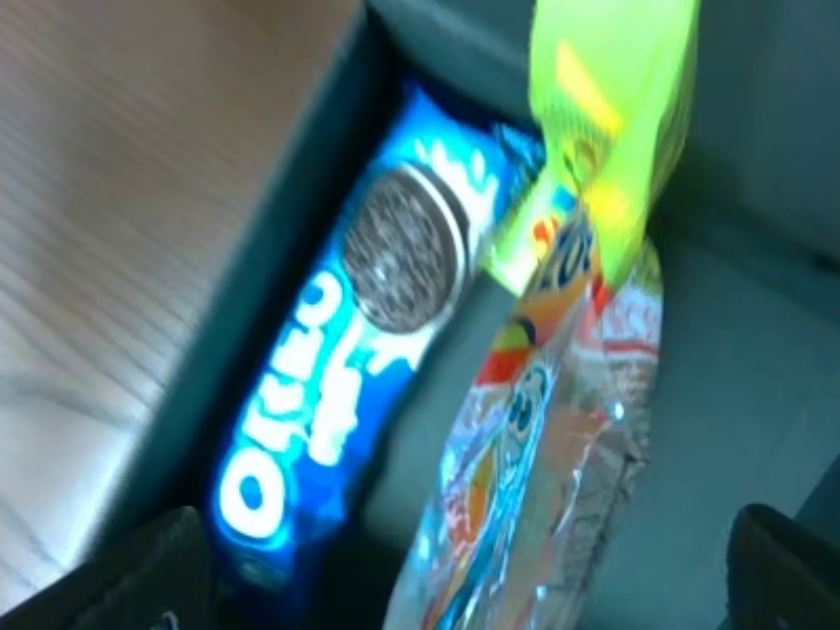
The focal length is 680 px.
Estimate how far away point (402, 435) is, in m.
0.243
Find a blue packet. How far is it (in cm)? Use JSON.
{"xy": [446, 179], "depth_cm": 18.5}
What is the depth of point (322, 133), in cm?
16.2
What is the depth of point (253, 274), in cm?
17.1
